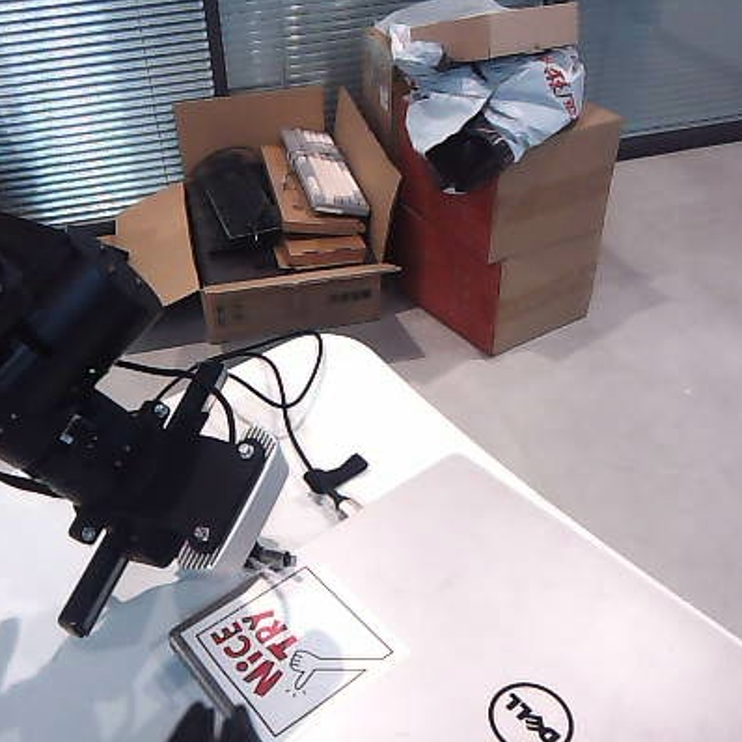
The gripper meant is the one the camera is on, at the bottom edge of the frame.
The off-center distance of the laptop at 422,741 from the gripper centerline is 6.3 centimeters right.
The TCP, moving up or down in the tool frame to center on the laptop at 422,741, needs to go 27.0 centimeters down.
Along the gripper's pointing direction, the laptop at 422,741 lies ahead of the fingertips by 20.7 centimeters.
